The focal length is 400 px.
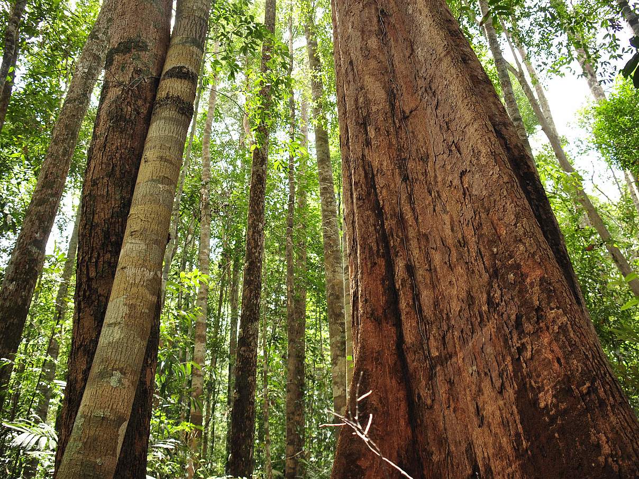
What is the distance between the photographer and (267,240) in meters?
12.6

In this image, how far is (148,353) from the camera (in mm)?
2014

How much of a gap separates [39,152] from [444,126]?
10082 mm

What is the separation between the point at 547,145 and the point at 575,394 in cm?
1602

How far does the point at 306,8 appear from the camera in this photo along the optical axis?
25.4ft

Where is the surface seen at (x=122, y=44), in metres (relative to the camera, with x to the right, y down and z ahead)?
(-1.13, -1.12, 2.30)

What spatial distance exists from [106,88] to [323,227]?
5.32 m

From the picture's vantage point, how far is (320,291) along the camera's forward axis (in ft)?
46.7

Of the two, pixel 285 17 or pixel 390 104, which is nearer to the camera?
pixel 390 104

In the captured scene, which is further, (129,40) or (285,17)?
(285,17)

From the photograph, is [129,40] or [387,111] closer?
[387,111]

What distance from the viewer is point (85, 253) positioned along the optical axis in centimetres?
195

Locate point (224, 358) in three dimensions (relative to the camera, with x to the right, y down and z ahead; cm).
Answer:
(-385, 483, 1630)

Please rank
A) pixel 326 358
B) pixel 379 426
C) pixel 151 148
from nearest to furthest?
1. pixel 379 426
2. pixel 151 148
3. pixel 326 358

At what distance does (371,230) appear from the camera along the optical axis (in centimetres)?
160

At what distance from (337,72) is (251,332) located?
4.39 m

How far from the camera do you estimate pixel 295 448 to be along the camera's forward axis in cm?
873

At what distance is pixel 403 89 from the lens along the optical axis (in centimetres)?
183

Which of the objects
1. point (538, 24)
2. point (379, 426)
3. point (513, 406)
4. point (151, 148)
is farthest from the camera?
point (538, 24)

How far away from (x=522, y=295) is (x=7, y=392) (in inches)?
204

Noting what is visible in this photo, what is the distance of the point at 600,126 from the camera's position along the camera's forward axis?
11.2 meters

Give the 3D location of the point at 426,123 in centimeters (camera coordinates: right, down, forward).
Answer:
(44, -48, 167)

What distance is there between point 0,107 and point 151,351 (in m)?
5.36
